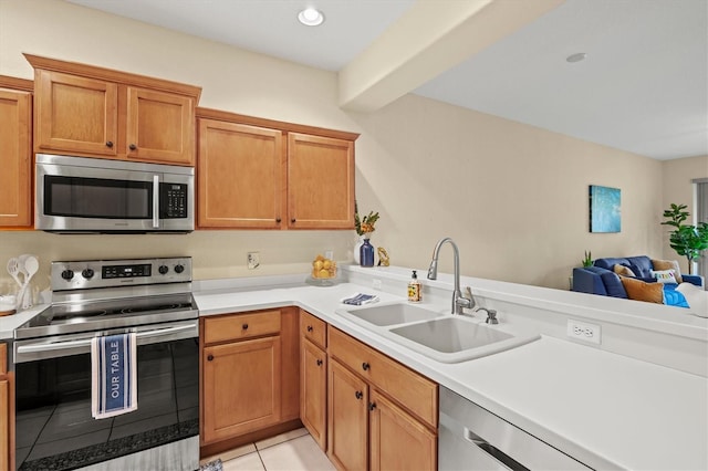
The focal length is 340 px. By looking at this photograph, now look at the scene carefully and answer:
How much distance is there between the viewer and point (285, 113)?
110 inches

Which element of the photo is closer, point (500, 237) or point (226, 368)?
point (226, 368)

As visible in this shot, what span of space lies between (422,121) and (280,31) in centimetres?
164

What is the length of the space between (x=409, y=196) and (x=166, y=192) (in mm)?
2158

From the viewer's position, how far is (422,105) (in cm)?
348

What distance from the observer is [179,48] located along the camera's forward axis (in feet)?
7.91

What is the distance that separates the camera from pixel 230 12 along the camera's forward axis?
86.5 inches

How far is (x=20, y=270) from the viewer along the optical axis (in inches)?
75.1

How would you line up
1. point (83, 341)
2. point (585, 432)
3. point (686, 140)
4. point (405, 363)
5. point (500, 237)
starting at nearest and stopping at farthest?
point (585, 432)
point (405, 363)
point (83, 341)
point (500, 237)
point (686, 140)

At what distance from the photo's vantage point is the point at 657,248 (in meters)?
6.38

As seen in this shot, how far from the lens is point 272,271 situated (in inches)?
107

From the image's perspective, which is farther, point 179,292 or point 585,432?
point 179,292

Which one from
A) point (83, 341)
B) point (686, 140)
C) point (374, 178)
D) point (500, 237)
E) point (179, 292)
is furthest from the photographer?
point (686, 140)

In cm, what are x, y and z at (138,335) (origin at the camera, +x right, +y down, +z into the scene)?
(-107, 50, 170)

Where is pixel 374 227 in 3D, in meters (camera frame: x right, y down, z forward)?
(0.19, -0.08, 3.10)

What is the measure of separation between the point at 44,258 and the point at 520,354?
8.46 feet

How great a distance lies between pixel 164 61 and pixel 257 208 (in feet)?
3.96

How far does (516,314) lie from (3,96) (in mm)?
2703

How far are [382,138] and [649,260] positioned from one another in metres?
5.26

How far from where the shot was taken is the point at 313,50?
2.65 m

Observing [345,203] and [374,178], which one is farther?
[374,178]

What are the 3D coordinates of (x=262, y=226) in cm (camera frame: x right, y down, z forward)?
(-64, -7, 239)

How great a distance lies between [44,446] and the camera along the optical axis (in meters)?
1.55
